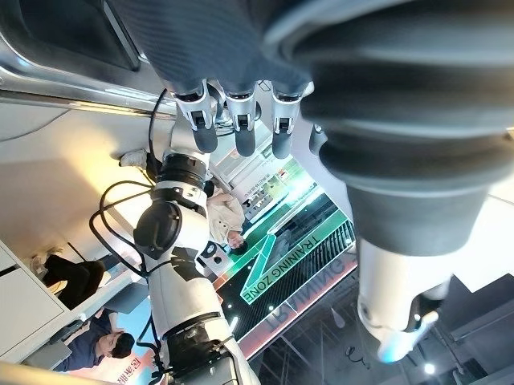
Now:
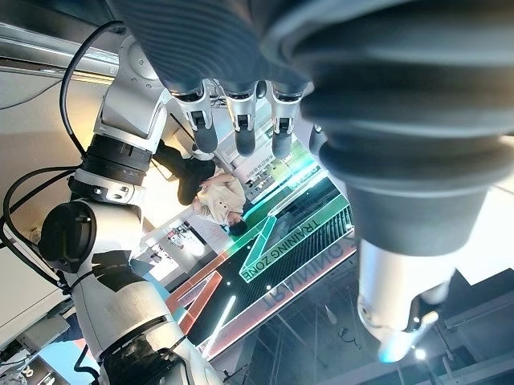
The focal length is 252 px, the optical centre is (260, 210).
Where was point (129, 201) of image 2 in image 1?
moved
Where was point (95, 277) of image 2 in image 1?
moved
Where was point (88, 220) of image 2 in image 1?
moved
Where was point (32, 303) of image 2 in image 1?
[34, 329]
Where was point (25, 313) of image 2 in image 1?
[27, 339]
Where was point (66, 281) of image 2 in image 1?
moved
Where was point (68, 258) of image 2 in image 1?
moved
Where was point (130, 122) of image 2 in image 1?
moved
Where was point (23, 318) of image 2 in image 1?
[25, 344]
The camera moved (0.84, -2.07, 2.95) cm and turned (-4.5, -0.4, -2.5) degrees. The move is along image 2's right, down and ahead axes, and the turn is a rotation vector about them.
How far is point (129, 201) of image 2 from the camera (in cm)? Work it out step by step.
Same point in image 1: it moved, so can't triangulate
Estimated depth ≈ 32.3 cm
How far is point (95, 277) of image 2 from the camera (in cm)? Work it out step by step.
Same point in image 1: it moved, so can't triangulate
Estimated depth ≈ 27.8 cm
